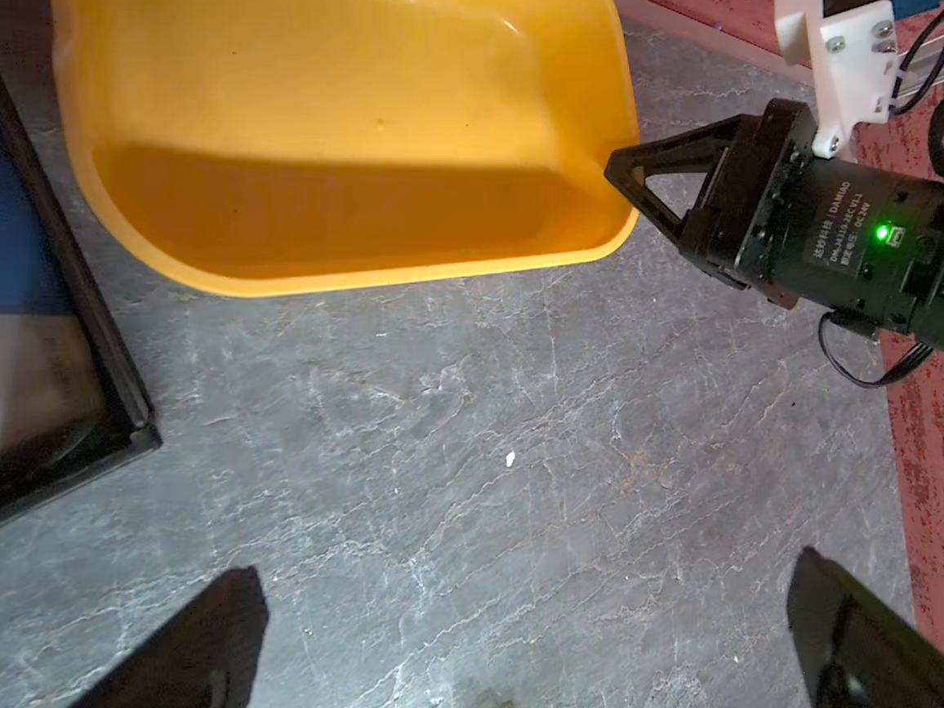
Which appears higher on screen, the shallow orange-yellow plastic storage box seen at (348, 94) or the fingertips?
The shallow orange-yellow plastic storage box seen at (348, 94).

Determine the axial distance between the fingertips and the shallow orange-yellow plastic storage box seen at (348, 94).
228 millimeters.

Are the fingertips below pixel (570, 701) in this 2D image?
No.

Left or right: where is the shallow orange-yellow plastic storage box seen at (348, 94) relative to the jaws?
Left.

